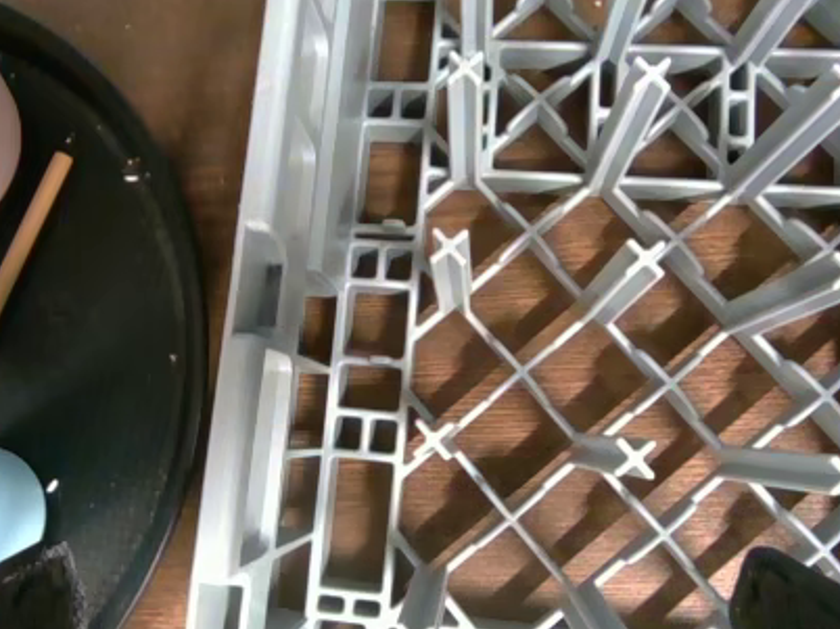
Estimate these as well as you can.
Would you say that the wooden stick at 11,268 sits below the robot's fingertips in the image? no
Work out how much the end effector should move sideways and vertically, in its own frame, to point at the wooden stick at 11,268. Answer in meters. left 0.172 meters, then down 0.028 meters
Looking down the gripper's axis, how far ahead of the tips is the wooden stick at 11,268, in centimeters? 21.0 centimeters
